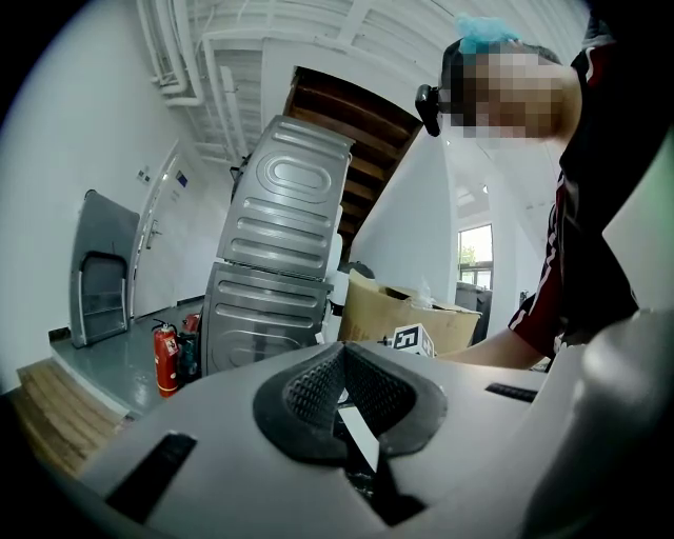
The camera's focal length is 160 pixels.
nearest pick (pixel 325,247, pixel 443,141)	pixel 325,247
distance between pixel 384,277 and pixel 443,151 (cm)	136.8
camera-to-pixel 338,204 distance (cm)	76.3
